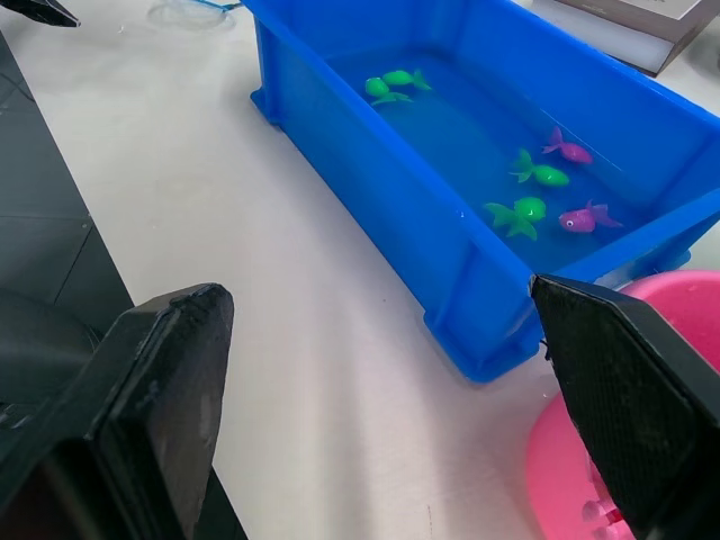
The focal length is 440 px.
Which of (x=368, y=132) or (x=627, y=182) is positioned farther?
(x=627, y=182)

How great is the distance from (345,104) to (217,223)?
121 millimetres

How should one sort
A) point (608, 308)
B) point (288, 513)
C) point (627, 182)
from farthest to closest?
1. point (627, 182)
2. point (288, 513)
3. point (608, 308)

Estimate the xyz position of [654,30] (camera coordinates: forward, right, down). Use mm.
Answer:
(416, 281, -225)

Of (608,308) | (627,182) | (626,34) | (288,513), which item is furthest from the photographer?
(626,34)

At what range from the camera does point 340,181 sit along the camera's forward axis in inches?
11.26

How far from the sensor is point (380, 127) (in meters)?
0.209

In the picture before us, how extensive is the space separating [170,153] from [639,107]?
319 millimetres

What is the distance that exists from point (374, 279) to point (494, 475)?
122 millimetres

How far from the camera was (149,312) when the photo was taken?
71 mm

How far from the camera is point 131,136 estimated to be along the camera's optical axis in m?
0.330

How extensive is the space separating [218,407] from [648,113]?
308 millimetres

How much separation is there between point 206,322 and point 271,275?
7.41 inches

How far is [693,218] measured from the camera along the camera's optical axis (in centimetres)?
20.1

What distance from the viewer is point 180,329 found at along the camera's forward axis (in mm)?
68

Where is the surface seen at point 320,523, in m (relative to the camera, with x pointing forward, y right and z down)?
(0.191, -0.018, 0.112)

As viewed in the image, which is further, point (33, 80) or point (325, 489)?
point (33, 80)

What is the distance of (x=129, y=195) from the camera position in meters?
0.294

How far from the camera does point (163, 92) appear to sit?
36.6 cm

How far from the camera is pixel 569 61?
0.304 meters

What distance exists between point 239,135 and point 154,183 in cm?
7.3

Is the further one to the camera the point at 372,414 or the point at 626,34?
the point at 626,34

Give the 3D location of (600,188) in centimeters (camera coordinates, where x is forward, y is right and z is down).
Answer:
(30.8, 16.9, -5.5)
